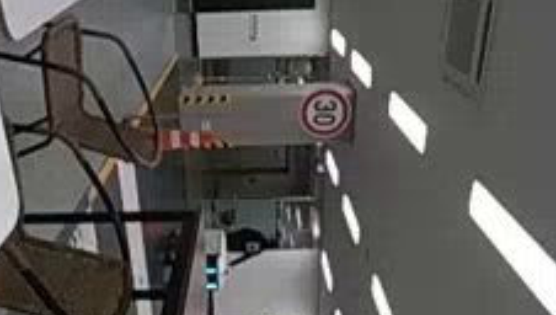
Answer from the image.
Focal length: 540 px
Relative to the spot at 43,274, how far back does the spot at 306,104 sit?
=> 3.96 m
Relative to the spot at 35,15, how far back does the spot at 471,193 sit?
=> 2.94 m
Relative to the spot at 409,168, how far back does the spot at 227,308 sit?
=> 4.99 m
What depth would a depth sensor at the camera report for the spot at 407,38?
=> 5.29 m
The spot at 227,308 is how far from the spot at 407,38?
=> 6.83 m
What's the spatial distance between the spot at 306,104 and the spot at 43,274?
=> 4.16 m
